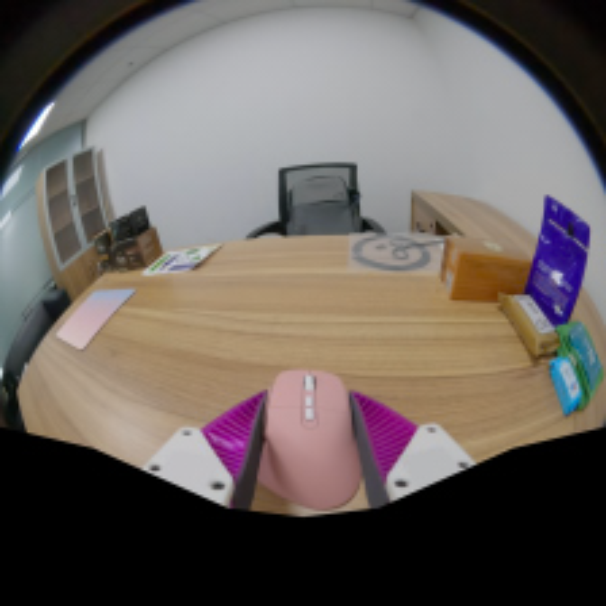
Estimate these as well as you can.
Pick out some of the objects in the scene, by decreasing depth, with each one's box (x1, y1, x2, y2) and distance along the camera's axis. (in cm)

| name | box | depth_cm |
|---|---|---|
| black mesh office chair | [246, 162, 384, 238] | 103.5 |
| white paper booklet | [143, 243, 222, 276] | 55.1 |
| brown cardboard box | [111, 227, 162, 271] | 52.9 |
| brown cardboard box | [441, 235, 530, 300] | 25.7 |

